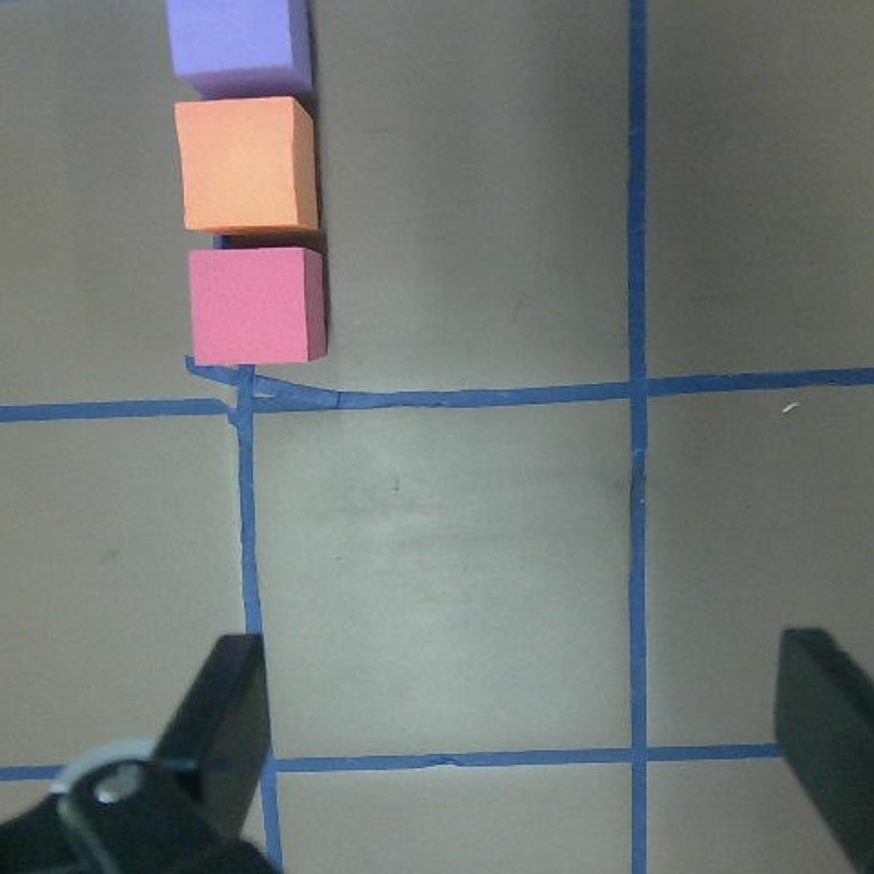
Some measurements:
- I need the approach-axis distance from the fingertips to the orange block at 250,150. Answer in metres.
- 0.295 metres
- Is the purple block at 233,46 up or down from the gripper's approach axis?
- up
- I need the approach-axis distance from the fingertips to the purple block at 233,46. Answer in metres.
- 0.293 metres
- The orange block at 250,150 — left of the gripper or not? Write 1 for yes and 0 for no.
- 1
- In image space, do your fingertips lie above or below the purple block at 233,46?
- below
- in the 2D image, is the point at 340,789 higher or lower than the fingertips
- lower
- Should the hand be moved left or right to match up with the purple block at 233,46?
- left
